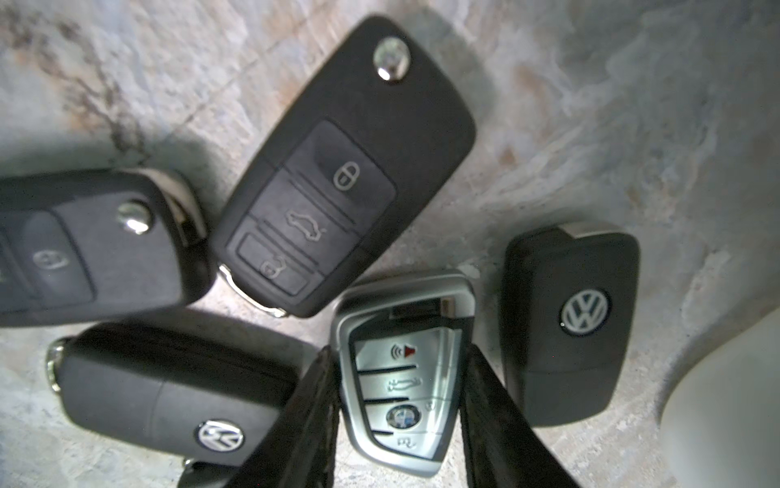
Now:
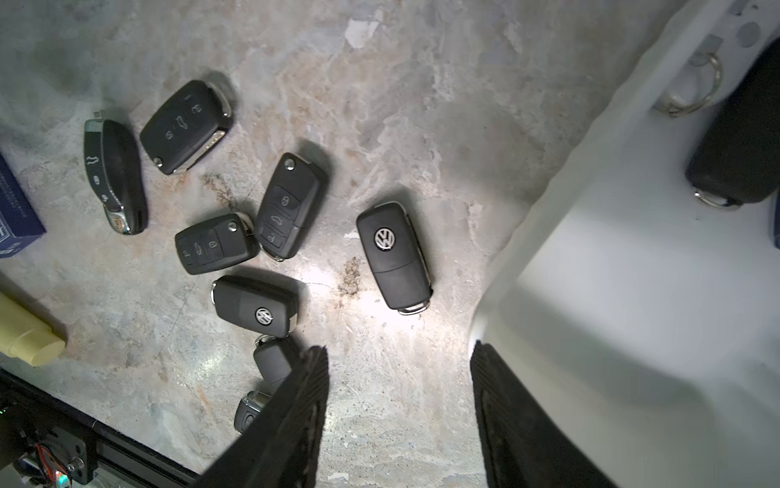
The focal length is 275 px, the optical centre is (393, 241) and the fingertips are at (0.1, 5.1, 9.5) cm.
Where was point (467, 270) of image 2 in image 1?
[648, 353]
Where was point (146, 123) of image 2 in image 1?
out of view
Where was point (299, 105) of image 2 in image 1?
out of view
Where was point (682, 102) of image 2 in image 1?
out of view
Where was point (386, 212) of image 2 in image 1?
[611, 255]
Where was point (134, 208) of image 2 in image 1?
out of view
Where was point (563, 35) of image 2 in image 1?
out of view
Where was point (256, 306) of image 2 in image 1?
[201, 415]
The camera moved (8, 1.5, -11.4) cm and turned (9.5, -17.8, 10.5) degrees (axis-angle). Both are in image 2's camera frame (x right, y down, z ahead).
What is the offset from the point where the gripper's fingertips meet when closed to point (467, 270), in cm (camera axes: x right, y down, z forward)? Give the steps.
Match in image 1: (648, 353)
Lens distortion: small
Without the rotation = (648, 353) rotated by (-9.5, 17.8, -10.5) degrees = (970, 398)
Disparity in x = 970 − 467 = 503 px
Pixels from centre = 970 − 393 = 577 px
Depth = (focal length × move right − pixels from centre × move ahead) / disparity = (275 × 8 − 577 × (-11.4)) / 503 = (2200 − (-6577.8)) / 503 = 8777.8 / 503 = 17.5 cm
Right of the camera = (x − centre x) × depth / focal length = (467 − 393) × 17.5 / 275 = 4.7 cm
Down from the camera = (y − centre y) × depth / focal length = (270 − 241) × 17.5 / 275 = 1.8 cm
From the fingertips = (right, down, depth) − fingertips = (4.7, 1.8, 17.5) − (0.1, 5.1, 9.5) = (4.6, -3.3, 8.0) cm
Would the fingertips close on that exact spot? no
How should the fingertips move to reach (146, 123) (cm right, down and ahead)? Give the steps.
Match in image 1: out of view, so can't triangulate
Depth by eye ≈ 18.8 cm
Right of the camera ≈ -17.0 cm
Down from the camera ≈ -7.6 cm
From the fingertips = (right, down, depth) − fingertips = (-17.0, -7.6, 18.8) − (0.1, 5.1, 9.5) = (-17.1, -12.7, 9.3) cm
Would the fingertips close on that exact spot? no
